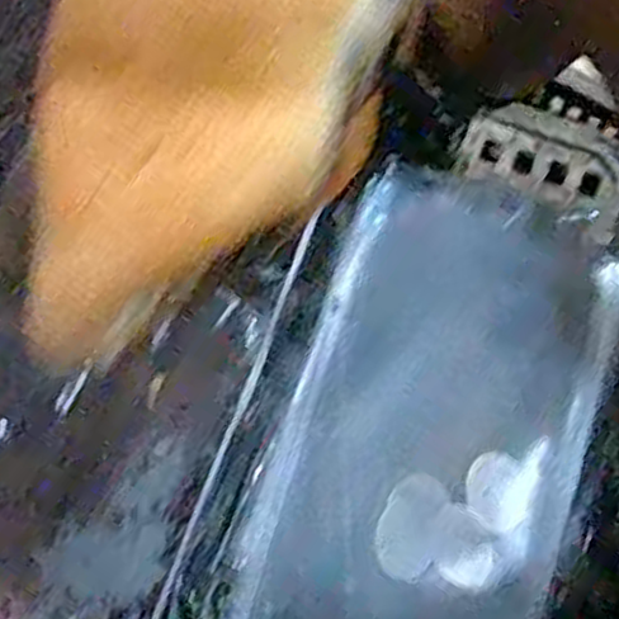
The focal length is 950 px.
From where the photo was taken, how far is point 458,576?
457 mm

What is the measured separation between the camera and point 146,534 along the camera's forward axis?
0.51m

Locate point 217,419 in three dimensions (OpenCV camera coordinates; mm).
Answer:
(-50, 60, 523)

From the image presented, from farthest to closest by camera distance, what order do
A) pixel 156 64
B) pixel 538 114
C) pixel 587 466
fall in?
pixel 538 114, pixel 587 466, pixel 156 64

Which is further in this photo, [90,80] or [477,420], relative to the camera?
[477,420]

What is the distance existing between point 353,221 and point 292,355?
8.0 cm

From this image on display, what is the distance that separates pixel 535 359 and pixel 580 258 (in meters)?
0.06

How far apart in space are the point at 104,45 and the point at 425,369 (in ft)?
0.92

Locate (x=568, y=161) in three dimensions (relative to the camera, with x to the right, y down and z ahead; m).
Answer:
(0.156, -0.089, 0.562)

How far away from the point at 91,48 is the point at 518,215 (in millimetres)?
310

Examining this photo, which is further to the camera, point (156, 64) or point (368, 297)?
point (368, 297)

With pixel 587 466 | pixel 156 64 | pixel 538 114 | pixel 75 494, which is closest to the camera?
pixel 156 64

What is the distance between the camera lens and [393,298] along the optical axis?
0.50 metres

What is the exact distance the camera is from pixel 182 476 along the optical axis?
522 mm

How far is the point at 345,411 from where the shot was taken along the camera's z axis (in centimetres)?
48.4

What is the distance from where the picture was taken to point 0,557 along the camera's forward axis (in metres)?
0.50

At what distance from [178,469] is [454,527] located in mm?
157

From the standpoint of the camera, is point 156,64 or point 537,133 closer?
point 156,64

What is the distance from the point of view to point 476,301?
0.50m

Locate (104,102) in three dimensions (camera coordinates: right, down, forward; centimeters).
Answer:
(-5.4, -5.5, 25.7)

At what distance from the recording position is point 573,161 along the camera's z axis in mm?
562

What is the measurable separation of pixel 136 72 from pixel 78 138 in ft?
0.08

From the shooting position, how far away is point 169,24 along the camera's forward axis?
258mm
